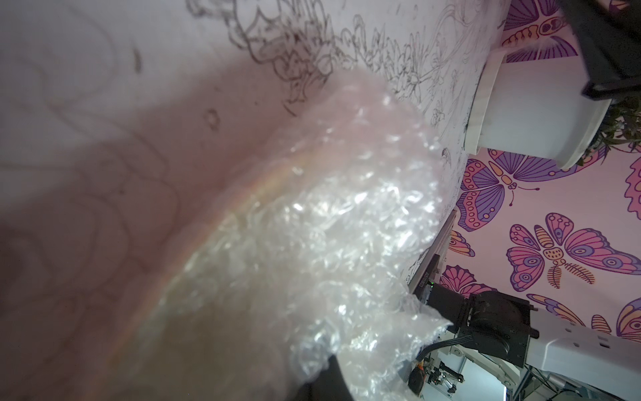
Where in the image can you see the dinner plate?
[215,243]

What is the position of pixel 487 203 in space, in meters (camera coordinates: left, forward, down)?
(-0.441, 0.559, 0.015)

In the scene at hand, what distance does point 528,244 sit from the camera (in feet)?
1.73

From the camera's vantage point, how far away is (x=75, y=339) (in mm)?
42

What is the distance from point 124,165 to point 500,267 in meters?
0.77

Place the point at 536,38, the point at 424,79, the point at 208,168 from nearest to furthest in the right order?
the point at 208,168, the point at 424,79, the point at 536,38

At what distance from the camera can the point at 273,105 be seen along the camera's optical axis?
0.06 metres

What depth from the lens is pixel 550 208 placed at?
19.20 inches

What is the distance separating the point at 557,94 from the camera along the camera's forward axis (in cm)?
30.8

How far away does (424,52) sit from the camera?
5.31 inches

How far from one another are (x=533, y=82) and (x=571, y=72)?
37mm

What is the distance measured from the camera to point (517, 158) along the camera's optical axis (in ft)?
1.64

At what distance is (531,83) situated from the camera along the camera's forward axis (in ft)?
1.06

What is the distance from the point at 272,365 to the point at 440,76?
0.20m

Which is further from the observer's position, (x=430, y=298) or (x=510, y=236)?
(x=510, y=236)

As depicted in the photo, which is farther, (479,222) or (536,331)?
(479,222)

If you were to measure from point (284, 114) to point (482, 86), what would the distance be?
1.358 feet

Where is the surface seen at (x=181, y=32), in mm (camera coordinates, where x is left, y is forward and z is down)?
(25, 42, -29)
